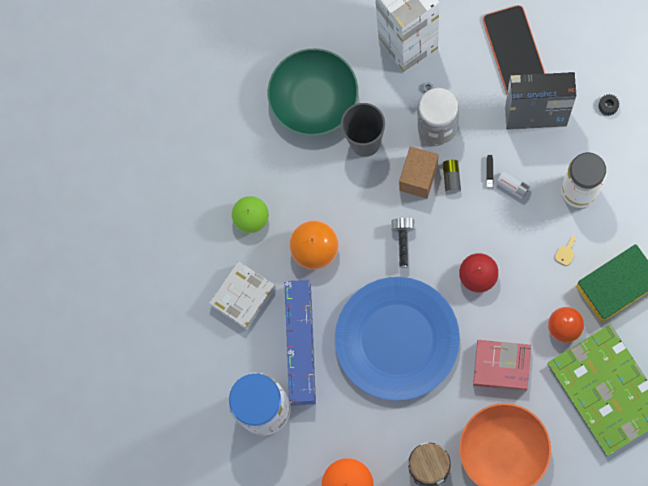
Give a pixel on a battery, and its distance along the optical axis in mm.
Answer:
(451, 176), 2475 mm

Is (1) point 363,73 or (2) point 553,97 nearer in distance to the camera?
(2) point 553,97

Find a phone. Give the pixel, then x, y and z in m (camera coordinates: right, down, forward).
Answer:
(512, 43), at (0.313, -0.331, 2.533)

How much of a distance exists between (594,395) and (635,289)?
0.179m

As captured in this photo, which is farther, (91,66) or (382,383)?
(91,66)

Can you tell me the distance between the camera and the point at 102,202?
2.530 meters

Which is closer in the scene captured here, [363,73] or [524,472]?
[524,472]

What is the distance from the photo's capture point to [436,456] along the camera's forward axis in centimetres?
228.6

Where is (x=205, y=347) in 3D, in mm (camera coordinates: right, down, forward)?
(-192, 170, 2468)

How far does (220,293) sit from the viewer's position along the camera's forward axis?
2.457 m

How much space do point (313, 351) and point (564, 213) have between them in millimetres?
465

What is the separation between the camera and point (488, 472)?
94.13 inches

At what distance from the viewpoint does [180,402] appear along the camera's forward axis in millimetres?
2452

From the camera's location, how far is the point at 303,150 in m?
2.527

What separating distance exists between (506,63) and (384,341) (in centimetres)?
50.5

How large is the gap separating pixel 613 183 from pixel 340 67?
1.594 ft

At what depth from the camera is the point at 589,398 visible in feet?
7.850

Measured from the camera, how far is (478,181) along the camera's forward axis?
98.28 inches

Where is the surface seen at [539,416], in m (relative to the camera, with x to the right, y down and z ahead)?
(0.340, 0.274, 2.411)
